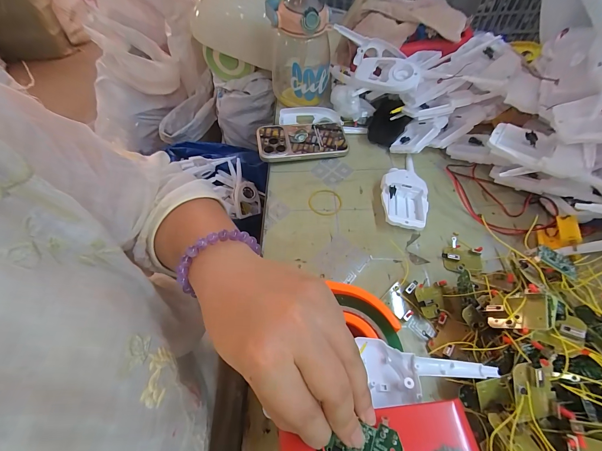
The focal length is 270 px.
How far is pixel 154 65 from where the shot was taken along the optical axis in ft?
2.936

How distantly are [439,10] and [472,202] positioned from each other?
1.115 ft

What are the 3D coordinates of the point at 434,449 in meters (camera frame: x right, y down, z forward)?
(0.079, 0.132, 0.160)

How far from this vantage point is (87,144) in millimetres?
221

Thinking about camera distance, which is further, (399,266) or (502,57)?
(502,57)

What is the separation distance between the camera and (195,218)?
267mm

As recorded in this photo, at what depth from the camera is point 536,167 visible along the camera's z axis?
1.068 feet

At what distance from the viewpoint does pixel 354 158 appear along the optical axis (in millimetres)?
455

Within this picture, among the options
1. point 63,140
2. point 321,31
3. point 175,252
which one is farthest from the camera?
point 321,31

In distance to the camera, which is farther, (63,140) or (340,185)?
(340,185)

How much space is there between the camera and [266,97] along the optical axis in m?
0.675

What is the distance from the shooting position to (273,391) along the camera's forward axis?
132mm

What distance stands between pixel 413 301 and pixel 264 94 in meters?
0.591

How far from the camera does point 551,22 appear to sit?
14.46 inches

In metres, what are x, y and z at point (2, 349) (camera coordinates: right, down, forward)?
(-0.151, 0.063, 0.138)

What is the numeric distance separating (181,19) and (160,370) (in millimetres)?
1205

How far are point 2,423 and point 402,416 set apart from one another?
0.212m

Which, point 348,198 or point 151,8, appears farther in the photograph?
point 151,8

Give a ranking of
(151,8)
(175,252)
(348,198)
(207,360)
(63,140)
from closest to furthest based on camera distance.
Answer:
(63,140), (175,252), (207,360), (348,198), (151,8)

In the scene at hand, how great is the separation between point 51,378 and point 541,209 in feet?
1.750

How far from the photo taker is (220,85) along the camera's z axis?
28.92 inches

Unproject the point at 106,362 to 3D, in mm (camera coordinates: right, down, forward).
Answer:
(-126, 89, 176)

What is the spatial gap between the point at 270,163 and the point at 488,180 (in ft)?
1.095
